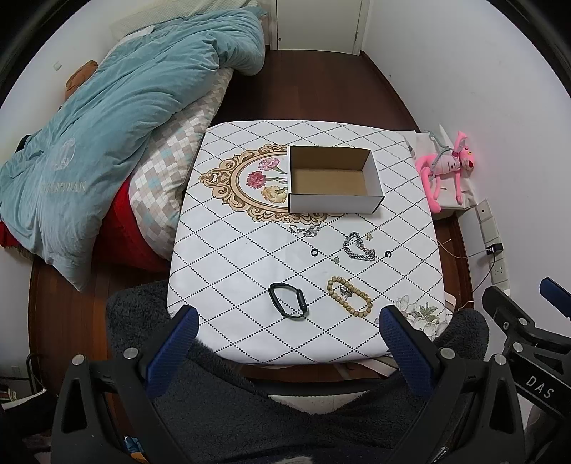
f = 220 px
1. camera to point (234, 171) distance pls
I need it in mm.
474 mm
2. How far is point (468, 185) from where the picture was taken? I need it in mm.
709 mm
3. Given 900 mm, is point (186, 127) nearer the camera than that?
yep
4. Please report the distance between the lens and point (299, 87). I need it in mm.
1303 mm
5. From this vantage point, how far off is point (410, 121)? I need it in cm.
112.3 cm
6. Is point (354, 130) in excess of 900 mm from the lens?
nope
